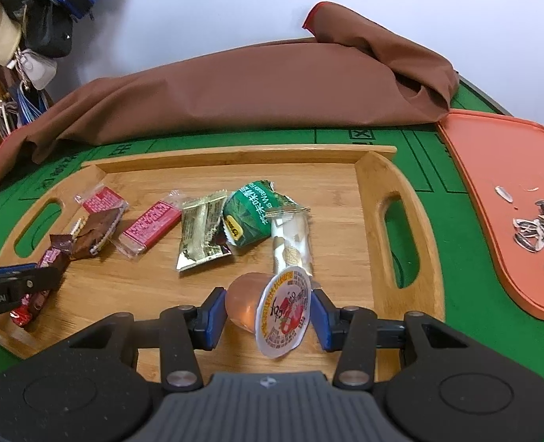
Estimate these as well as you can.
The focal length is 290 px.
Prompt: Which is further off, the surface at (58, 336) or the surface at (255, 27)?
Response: surface at (255, 27)

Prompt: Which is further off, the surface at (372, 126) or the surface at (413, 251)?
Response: surface at (372, 126)

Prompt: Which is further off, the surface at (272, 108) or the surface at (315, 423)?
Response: surface at (272, 108)

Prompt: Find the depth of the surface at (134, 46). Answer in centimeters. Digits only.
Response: 80.5

